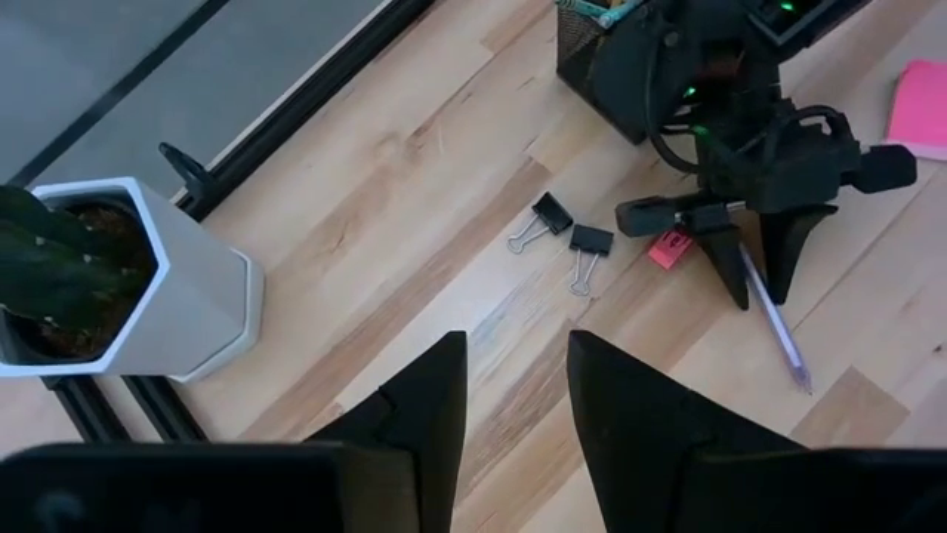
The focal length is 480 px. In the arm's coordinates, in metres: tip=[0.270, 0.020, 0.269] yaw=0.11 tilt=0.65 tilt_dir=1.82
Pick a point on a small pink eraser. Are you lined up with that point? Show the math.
Small pink eraser: pixel (672, 243)
Spot straight below the gripper: (530, 397)
Gap right in the picture ≈ 0.120 m
Gap up in the picture ≈ 0.121 m
Picture right, in the arm's axes = (cos(yaw), sin(yaw)) = (cos(0.11), sin(0.11)) = (0.994, 0.110)
Picture up, in the arm's axes = (-sin(yaw), cos(yaw)) = (-0.110, 0.994)
Move = gap right × picture right + gap up × picture up = 0.120 × (0.994, 0.110) + 0.121 × (-0.110, 0.994) = (0.106, 0.133) m
Goal = tip + move = (0.270, 0.020) + (0.106, 0.133) = (0.376, 0.153) m
Length of the move = √(0.106² + 0.133²) = 0.170 m
Lined up (within 0.02 m)? 0.170 ≥ 0.02, so no
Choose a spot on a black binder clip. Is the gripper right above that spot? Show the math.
Black binder clip: pixel (551, 215)
Spot straight below the gripper: (530, 397)
Gap right in the picture ≈ 0.024 m
Gap up in the picture ≈ 0.149 m
Picture right, in the arm's axes = (cos(yaw), sin(yaw)) = (cos(0.11), sin(0.11)) = (0.994, 0.110)
Picture up, in the arm's axes = (-sin(yaw), cos(yaw)) = (-0.110, 0.994)
Move = gap right × picture right + gap up × picture up = 0.024 × (0.994, 0.110) + 0.149 × (-0.110, 0.994) = (0.007, 0.151) m
Goal = tip + move = (0.270, 0.020) + (0.007, 0.151) = (0.277, 0.171) m
Length of the move = √(0.007² + 0.151²) = 0.151 m
Lined up (within 0.02 m)? 0.151 ≥ 0.02, so no
